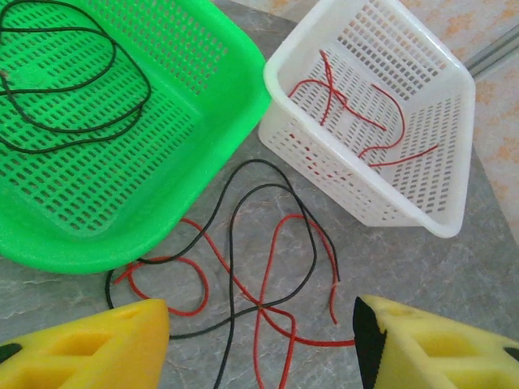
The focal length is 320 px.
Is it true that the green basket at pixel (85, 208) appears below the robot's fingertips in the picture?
No.
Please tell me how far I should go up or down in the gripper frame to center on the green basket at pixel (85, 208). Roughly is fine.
Go 0.06 metres down.
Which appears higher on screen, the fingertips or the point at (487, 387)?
The fingertips are higher in the shot.
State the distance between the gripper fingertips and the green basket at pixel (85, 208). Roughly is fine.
It measures 0.23 metres.
